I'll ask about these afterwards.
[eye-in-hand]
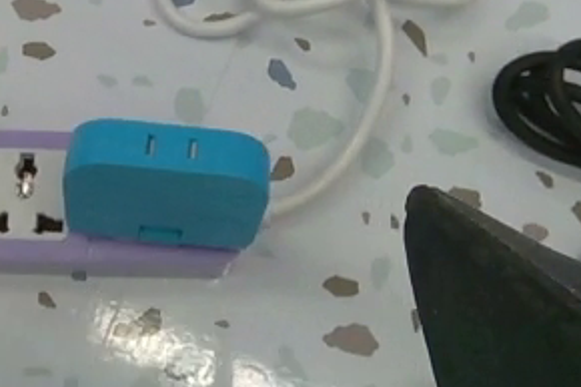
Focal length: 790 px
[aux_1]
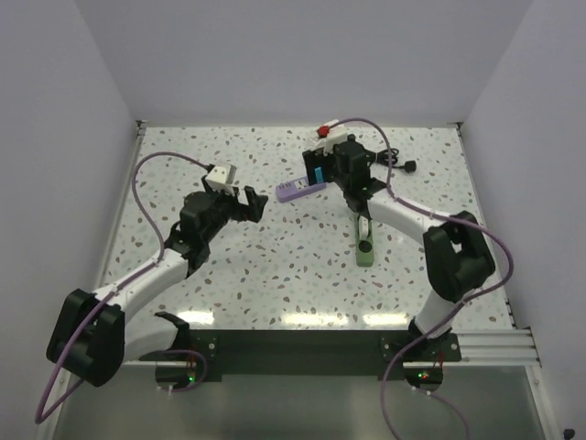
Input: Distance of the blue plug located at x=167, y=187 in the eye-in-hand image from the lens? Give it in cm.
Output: About 24.2 cm
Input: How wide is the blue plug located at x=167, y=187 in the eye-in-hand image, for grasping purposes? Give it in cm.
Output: About 6.3 cm
